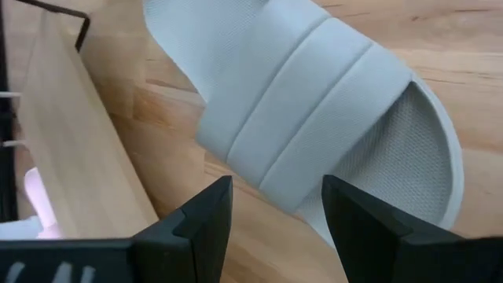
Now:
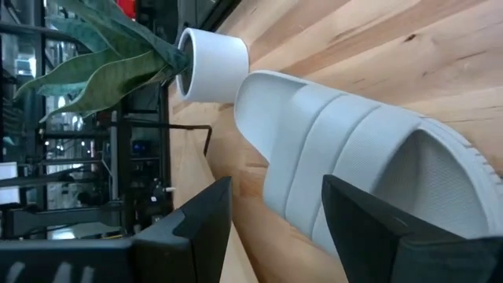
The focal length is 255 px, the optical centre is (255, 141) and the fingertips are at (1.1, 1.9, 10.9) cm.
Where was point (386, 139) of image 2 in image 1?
[384, 88]
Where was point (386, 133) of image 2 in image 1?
[383, 81]
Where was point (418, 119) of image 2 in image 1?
[410, 70]
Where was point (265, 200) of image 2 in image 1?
[198, 138]
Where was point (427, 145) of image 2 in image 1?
[408, 101]
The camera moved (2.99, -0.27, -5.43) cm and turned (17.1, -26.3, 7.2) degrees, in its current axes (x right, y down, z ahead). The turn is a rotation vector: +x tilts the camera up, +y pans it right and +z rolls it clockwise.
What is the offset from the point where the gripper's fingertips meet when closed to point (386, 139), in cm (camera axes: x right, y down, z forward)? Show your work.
In image 1: (384, 88)
Lens distortion: small
Corrected for the turn = (384, 88) rotated by (-17.1, 26.3, -7.2) degrees = (577, 128)
Shift in x = 577 - 386 = 191 px
Pixels from centre = 577 - 255 = 322 px
Depth = (focal length × move right - pixels from centre × move ahead) / shift = (255 × 2.99 - 322 × (-5.43)) / 191 = (762.45 - (-1748.46)) / 191 = 2510.91 / 191 = 13.1 cm
Right of the camera = (x - centre x) × depth / focal length = (386 - 255) × 13.1 / 255 = 6.7 cm
Down from the camera = (y - centre y) × depth / focal length = (139 - 141) × 13.1 / 255 = -0.1 cm
From the fingertips = (right, down, depth) - fingertips = (6.7, -0.1, 13.1) - (1.1, 1.9, 10.9) = (5.6, -2.0, 2.2) cm
Would the fingertips close on that exact spot? no
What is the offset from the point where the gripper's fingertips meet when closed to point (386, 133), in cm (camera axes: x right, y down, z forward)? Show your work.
In image 1: (383, 81)
Lens distortion: small
Corrected for the turn = (383, 81) rotated by (-17.1, 26.3, -7.2) degrees = (570, 119)
Shift in x = 570 - 386 = 184 px
Pixels from centre = 570 - 255 = 315 px
Depth = (focal length × move right - pixels from centre × move ahead) / shift = (255 × 2.99 - 315 × (-5.43)) / 184 = (762.45 - (-1710.45)) / 184 = 2472.9 / 184 = 13.4 cm
Right of the camera = (x - centre x) × depth / focal length = (386 - 255) × 13.4 / 255 = 6.9 cm
Down from the camera = (y - centre y) × depth / focal length = (133 - 141) × 13.4 / 255 = -0.4 cm
From the fingertips = (right, down, depth) - fingertips = (6.9, -0.4, 13.4) - (1.1, 1.9, 10.9) = (5.8, -2.3, 2.5) cm
Would the fingertips close on that exact spot? no
